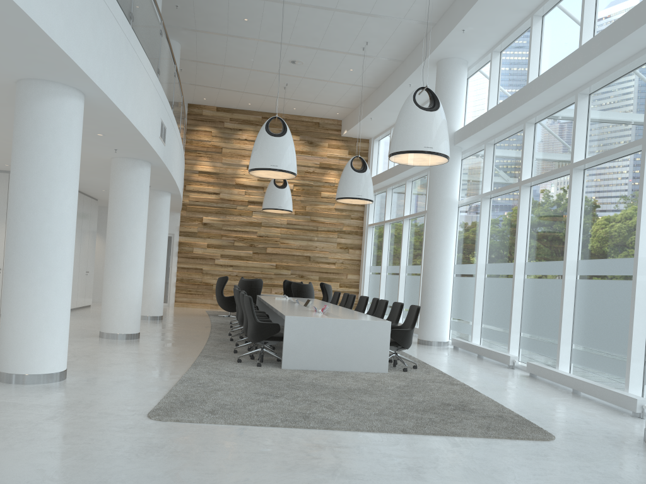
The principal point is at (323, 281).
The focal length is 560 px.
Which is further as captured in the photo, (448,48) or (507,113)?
(448,48)

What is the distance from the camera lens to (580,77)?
770 cm

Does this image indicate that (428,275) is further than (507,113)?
Yes

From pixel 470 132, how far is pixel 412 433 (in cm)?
791

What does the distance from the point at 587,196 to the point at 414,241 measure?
756 cm

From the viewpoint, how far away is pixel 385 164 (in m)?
18.3

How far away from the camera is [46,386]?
5.66 m

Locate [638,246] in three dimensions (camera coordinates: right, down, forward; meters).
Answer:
(3.69, -0.40, 6.54)

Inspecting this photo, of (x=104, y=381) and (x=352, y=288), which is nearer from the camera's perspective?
(x=104, y=381)

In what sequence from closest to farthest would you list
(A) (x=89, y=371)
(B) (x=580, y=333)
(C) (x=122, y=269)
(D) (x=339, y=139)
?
(A) (x=89, y=371)
(B) (x=580, y=333)
(C) (x=122, y=269)
(D) (x=339, y=139)

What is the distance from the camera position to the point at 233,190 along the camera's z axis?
18587mm

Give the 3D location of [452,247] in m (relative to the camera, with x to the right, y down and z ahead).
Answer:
(2.78, -0.70, 12.00)

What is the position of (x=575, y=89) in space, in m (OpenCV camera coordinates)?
(3.69, -2.79, 8.18)

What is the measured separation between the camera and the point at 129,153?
913cm

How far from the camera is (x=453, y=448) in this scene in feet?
14.7

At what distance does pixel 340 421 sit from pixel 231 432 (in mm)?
1047

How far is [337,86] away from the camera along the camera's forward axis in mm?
15724

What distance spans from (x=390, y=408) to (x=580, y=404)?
2.56 metres

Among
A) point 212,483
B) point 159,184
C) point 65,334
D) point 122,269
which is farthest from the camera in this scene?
point 159,184

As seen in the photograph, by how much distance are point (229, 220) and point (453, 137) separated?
354 inches

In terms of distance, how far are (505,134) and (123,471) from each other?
930cm

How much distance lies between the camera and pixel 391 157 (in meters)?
8.08

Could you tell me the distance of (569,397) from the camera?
7.00 metres
